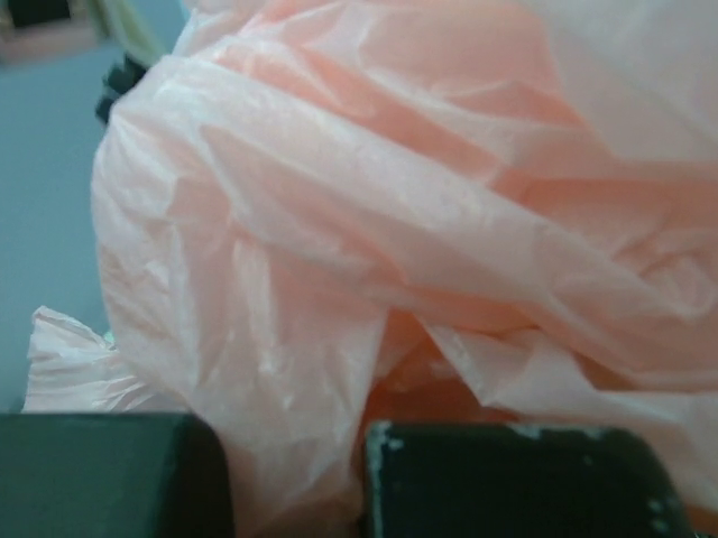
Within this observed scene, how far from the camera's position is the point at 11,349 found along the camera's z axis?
638mm

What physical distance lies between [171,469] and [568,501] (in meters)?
0.027

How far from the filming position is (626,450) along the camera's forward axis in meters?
0.032

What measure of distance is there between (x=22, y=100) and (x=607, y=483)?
29.02 inches

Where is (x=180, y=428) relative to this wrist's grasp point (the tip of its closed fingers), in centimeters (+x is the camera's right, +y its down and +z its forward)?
(-0.8, -0.7, -11.4)

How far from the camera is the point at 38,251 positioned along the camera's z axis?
64.3 cm

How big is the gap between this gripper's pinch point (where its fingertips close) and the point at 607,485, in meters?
0.121

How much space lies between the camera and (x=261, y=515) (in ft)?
0.187

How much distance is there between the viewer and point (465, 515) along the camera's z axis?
1.17 inches

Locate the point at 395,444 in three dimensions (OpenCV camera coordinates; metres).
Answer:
(0.002, 0.012, 0.033)

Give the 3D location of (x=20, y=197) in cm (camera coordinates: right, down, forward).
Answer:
(-42.9, -9.0, 61.0)

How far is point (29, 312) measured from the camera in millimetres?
649

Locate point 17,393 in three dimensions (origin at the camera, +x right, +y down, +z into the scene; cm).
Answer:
(-47.1, 17.2, 65.9)

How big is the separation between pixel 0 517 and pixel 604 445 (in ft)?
0.129

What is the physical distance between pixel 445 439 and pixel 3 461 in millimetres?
30

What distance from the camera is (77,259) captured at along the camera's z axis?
69.6 centimetres

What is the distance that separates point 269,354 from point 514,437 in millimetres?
44

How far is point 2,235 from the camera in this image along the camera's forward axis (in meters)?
0.600

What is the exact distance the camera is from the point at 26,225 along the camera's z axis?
0.623 meters
